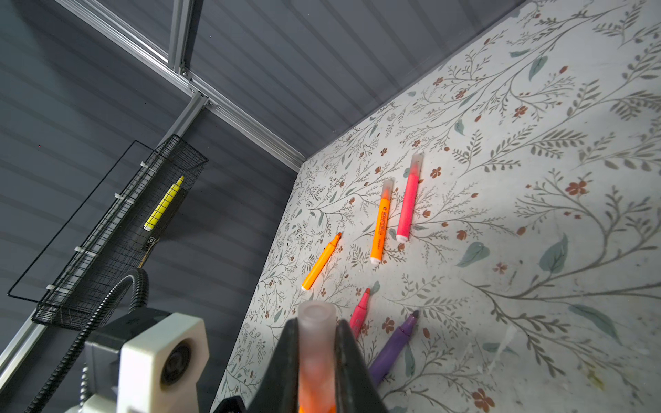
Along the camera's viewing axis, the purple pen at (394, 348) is 24.5 cm out.
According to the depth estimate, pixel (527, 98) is 26.7 cm from the camera.
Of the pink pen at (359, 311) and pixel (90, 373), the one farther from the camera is the pink pen at (359, 311).
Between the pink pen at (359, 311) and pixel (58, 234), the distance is 62.9 cm.
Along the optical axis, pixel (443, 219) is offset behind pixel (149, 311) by 15.3 cm.
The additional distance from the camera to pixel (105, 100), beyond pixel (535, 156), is 35.1 cm.
